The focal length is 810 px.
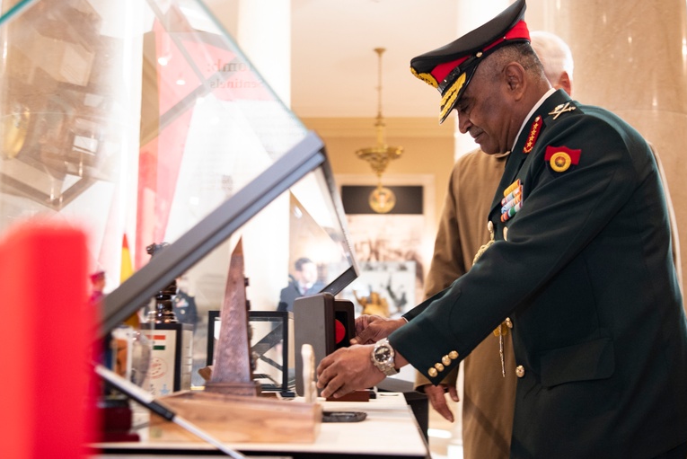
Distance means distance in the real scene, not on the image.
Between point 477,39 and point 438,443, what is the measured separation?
24.9 feet

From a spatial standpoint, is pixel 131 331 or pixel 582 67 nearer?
pixel 131 331

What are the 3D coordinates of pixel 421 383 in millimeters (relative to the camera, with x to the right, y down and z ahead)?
(219, 430, 2270)

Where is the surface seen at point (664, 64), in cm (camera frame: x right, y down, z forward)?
(130, -67, 325)

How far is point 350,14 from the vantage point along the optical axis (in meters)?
12.0

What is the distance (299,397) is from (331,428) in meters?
0.53

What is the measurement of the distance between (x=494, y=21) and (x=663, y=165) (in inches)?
68.6

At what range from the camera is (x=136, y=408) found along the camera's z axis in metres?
1.03

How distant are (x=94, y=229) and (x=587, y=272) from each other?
3.25 feet

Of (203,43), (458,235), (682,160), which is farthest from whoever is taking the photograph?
(682,160)

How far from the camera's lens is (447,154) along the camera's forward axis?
1772 centimetres

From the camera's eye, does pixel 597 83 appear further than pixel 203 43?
Yes

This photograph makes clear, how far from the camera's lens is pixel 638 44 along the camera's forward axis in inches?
128

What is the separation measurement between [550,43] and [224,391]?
1.57 m

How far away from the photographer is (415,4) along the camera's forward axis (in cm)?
1172

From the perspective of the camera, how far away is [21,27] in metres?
1.10

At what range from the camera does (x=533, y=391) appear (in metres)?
1.64

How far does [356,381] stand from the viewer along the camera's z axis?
4.86 ft

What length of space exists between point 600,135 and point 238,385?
0.92m

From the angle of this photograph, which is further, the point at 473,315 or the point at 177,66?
the point at 473,315

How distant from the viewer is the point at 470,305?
1.49 m

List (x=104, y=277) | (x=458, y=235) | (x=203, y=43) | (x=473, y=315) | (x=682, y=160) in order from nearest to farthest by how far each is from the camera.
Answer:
(x=104, y=277) → (x=203, y=43) → (x=473, y=315) → (x=458, y=235) → (x=682, y=160)

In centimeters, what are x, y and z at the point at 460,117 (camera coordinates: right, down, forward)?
(29, -28, 197)
